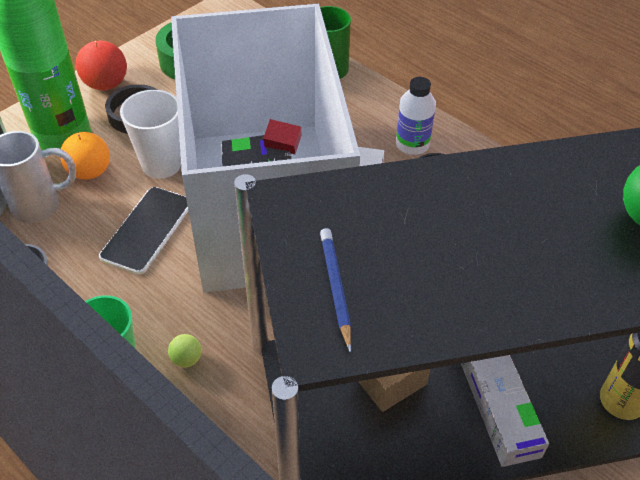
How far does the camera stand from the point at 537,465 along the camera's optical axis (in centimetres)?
88.8

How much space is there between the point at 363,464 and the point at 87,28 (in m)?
2.045

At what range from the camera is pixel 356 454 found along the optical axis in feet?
2.936

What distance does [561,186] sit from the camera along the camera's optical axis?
0.770 metres

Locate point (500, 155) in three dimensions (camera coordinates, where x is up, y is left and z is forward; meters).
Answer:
(0.084, -0.180, 0.796)

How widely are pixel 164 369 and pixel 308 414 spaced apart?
0.618 ft

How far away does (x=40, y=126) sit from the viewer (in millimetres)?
1171

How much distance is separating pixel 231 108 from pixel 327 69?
0.709ft

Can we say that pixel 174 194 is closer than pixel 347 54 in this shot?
Yes

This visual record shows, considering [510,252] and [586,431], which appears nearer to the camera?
[510,252]

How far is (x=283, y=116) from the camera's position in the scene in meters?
1.228

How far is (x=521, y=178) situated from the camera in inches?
30.56

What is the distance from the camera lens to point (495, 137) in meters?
2.224

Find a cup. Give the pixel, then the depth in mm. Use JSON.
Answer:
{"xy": [157, 140], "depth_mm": 1113}

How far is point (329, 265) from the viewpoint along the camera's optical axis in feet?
2.282

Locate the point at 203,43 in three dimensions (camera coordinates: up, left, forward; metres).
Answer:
(0.271, 0.161, 1.104)

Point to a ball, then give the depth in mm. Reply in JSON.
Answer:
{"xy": [184, 350], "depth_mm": 950}

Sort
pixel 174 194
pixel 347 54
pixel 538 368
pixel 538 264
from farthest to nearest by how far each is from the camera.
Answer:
1. pixel 347 54
2. pixel 174 194
3. pixel 538 368
4. pixel 538 264

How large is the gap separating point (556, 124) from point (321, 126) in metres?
1.286
